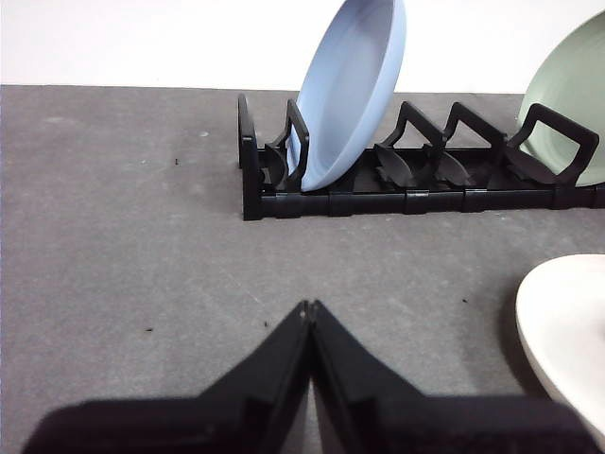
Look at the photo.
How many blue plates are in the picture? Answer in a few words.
One blue plate.
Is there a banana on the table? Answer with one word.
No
Tell me if the rack seen at (x=417, y=194) is beyond 20 cm from the camera. Write 1 for yes and 0 for no.
1
Determine whether the point at (x=262, y=310) is positioned farther from the camera than the point at (x=291, y=335). Write 1 for yes and 0 for no.
1
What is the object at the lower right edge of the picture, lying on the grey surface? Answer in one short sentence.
It is a white, round dish that looks like a plate.
